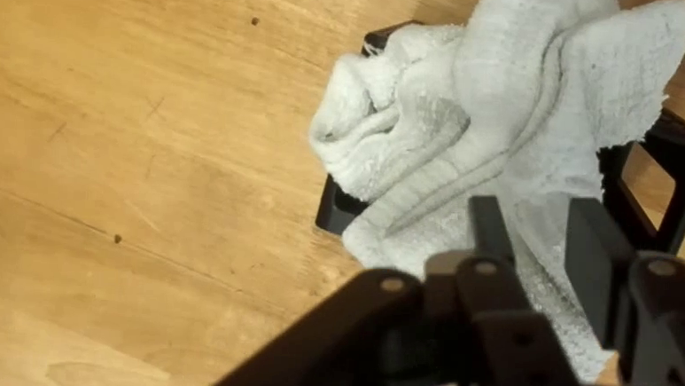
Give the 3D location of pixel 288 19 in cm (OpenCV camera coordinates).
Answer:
(-3.1, -9.9, 37.3)

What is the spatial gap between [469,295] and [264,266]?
0.32 meters

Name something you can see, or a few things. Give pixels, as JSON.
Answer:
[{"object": "towel", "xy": [504, 96]}]

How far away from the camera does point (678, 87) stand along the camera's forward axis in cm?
33.4

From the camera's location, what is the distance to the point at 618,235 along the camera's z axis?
13.9 cm

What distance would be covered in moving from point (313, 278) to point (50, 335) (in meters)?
0.19

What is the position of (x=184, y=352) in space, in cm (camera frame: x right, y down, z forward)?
(-10.4, 10.6, 45.8)

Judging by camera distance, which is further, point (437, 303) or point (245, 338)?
point (245, 338)

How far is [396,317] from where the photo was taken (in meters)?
0.11

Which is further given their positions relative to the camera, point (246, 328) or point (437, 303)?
point (246, 328)

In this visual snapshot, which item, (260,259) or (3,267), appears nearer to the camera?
(260,259)

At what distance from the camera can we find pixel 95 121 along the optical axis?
0.42 metres

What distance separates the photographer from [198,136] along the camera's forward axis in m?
0.41

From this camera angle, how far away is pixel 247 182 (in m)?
0.41

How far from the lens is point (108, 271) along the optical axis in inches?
17.78

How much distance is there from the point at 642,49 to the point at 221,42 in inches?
10.17

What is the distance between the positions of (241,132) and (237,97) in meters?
0.02

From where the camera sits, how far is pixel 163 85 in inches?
15.86
